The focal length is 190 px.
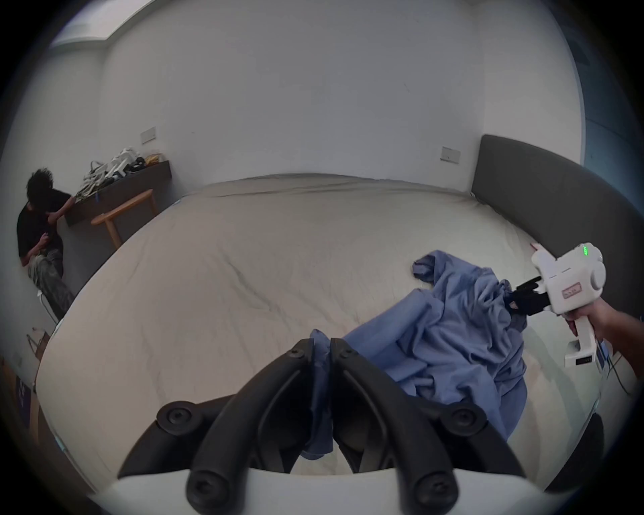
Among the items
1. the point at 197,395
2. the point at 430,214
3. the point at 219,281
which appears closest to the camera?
the point at 197,395

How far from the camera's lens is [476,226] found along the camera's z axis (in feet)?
2.122

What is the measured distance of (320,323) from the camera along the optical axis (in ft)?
0.977

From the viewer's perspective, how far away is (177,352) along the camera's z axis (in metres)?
0.226

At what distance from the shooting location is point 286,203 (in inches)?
29.32

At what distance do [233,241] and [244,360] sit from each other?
35.5 cm

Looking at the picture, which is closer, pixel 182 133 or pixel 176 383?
pixel 176 383

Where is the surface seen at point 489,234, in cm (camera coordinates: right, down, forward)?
(71.0, -10.3, 59.9)

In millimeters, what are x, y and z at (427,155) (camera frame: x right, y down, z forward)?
(714, -703, 1045)

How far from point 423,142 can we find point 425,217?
0.746m

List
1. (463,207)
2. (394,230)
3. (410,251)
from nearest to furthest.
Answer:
(410,251) < (394,230) < (463,207)

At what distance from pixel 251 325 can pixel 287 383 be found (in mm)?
252

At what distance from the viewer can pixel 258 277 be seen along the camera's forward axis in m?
0.382

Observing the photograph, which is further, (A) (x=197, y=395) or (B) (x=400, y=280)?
(B) (x=400, y=280)

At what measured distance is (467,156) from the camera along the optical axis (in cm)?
100.9

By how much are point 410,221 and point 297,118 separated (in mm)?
885

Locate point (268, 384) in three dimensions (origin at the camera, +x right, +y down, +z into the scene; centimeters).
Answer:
(-2.1, 4.9, 6.2)

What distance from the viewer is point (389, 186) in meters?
1.004

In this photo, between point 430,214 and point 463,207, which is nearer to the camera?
point 430,214

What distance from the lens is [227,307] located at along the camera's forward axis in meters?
0.313

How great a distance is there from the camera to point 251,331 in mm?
279

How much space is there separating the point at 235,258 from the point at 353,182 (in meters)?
0.827

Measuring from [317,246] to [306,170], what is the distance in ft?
2.735
